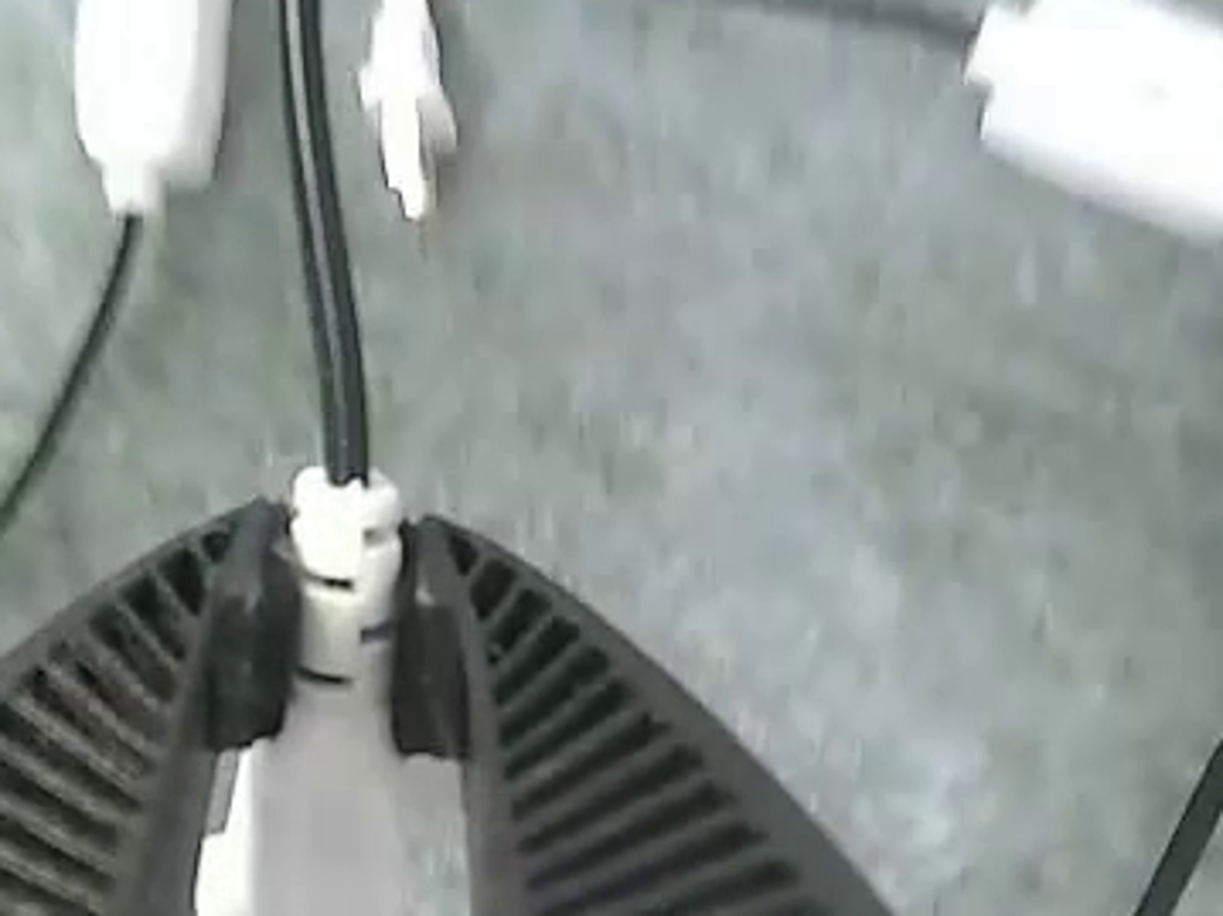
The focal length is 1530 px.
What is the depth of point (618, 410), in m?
0.287
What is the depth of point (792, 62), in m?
0.298
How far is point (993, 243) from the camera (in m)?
0.289
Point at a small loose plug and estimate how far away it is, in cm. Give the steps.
Location: (407, 83)
Endpoints: (358, 80), (442, 63)
Apparent size = sqrt((442 - 358)^2 + (80 - 63)^2) = 86 px
Actual size ≈ 1.7 cm
Distance from the camera = focal length * actual size / apparent size = 1530 * 1.7 / 86 = 30.2 cm
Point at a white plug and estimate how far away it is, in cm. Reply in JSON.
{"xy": [318, 853], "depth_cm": 12.6}
